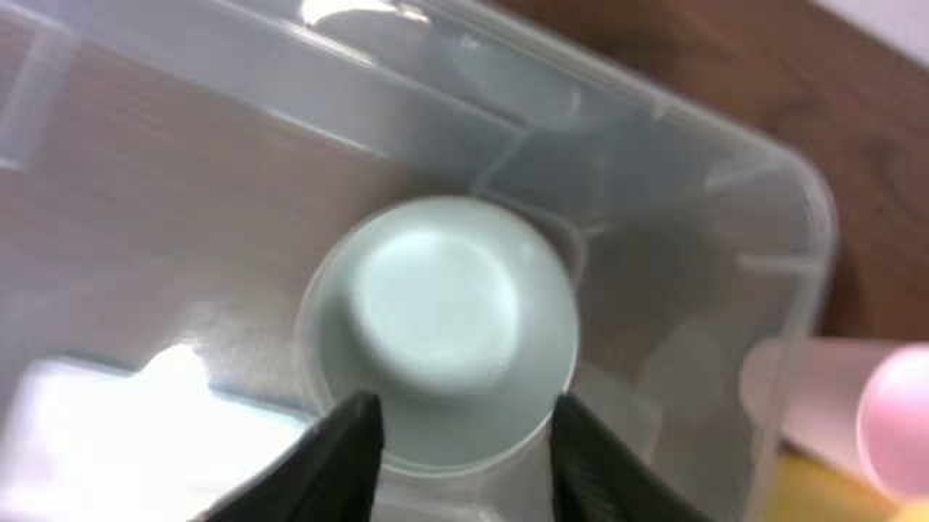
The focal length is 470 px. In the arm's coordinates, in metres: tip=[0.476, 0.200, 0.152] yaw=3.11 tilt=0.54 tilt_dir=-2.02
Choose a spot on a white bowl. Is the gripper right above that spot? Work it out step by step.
White bowl: pixel (437, 321)
Spot straight below the gripper: (392, 346)
Offset right in the image: about 0.023 m
Offset up in the image: about 0.012 m
Image right, in the arm's axes = (cos(yaw), sin(yaw)) = (cos(3.11), sin(3.11)) = (-1.000, 0.032)
Image up, in the arm's axes = (-sin(yaw), cos(yaw)) = (-0.032, -1.000)
Move = offset right * image right + offset up * image up = 0.023 * (-1.000, 0.032) + 0.012 * (-0.032, -1.000) = (-0.023, -0.011) m
Goal = tip + move = (0.476, 0.200) + (-0.023, -0.011) = (0.453, 0.189) m
Distance to move = sqrt((-0.023)^2 + (-0.011)^2) = 0.025 m
Lined up (within 0.02 m)? 0.025 >= 0.02, so no
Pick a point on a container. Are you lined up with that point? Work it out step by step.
Container: pixel (221, 123)
Spot straight below the gripper: (392, 346)
Offset right in the image: about -0.083 m
Offset up in the image: about 0.106 m
Image right, in the arm's axes = (cos(yaw), sin(yaw)) = (cos(3.11), sin(3.11)) = (-1.000, 0.032)
Image up, in the arm's axes = (-sin(yaw), cos(yaw)) = (-0.032, -1.000)
Move = offset right * image right + offset up * image up = -0.083 * (-1.000, 0.032) + 0.106 * (-0.032, -1.000) = (0.080, -0.109) m
Goal = tip + move = (0.476, 0.200) + (0.080, -0.109) = (0.556, 0.091) m
Distance to move = sqrt(0.080^2 + (-0.109)^2) = 0.135 m
Lined up (within 0.02 m)? 0.135 >= 0.02, so no
